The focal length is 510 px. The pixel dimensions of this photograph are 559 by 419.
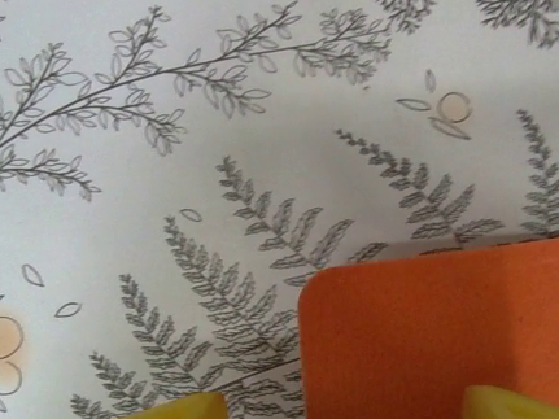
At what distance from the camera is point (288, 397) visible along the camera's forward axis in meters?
0.12

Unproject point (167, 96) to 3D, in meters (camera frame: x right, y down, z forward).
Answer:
(-0.027, -0.027, 0.127)

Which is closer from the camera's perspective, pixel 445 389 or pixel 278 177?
pixel 445 389

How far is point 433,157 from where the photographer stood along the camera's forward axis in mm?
118

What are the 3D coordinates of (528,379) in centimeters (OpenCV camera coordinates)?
(4.8, 3.3, 9.2)

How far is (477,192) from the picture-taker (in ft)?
0.38

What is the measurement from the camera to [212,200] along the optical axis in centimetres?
12.5

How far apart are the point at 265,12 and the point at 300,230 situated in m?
0.05

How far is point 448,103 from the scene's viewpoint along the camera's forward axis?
117 millimetres

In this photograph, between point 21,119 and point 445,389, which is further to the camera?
point 21,119

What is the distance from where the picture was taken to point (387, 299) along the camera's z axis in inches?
3.47

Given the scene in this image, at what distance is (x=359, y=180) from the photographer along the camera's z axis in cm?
12.0

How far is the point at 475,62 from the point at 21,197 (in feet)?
0.38

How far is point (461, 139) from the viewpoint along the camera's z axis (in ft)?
0.38

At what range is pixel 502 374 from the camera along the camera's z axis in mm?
91

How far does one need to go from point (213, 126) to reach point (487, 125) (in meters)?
0.07

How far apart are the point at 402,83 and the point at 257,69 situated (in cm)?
3.5

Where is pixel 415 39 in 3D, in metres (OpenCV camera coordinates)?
(0.032, -0.040, 0.119)

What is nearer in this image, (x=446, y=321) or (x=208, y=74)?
(x=446, y=321)

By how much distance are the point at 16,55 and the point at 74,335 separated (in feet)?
0.23

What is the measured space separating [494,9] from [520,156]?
3.5 centimetres
